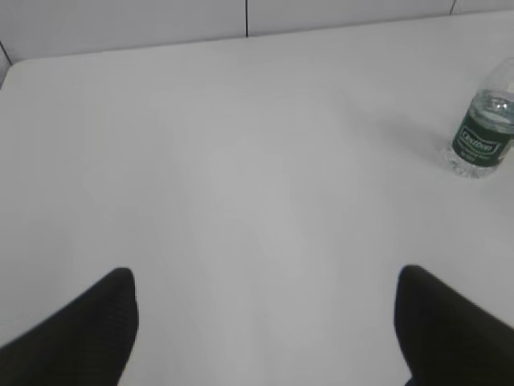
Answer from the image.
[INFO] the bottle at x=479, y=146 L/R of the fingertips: right
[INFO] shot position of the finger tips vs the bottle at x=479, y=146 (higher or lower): lower
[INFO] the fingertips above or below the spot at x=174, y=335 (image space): above
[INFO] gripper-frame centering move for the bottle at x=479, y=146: right: 24.8 cm, then down: 5.2 cm
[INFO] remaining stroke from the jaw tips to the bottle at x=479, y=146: 34.0 cm
